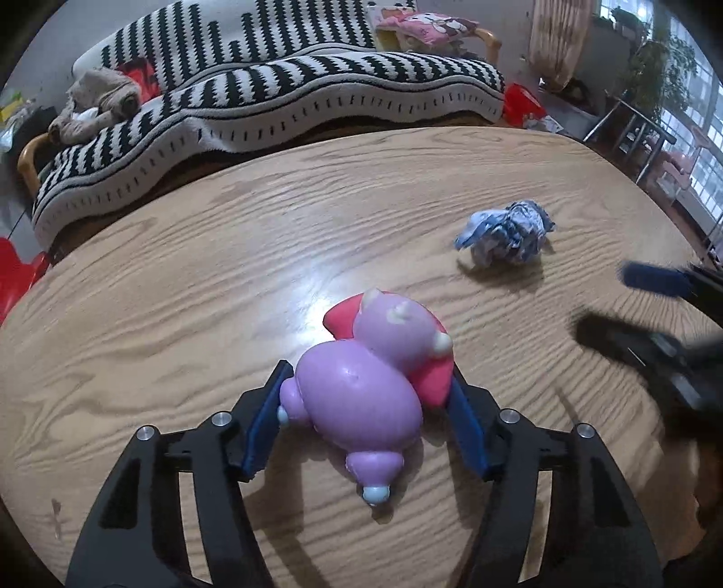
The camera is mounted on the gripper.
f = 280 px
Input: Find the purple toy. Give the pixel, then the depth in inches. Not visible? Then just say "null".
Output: 366,389, 3.4 inches
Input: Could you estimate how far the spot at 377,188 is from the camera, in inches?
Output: 8.5 inches.
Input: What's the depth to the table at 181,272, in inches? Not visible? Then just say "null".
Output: 6.5 inches.
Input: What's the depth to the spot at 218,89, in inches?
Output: 18.7 inches.
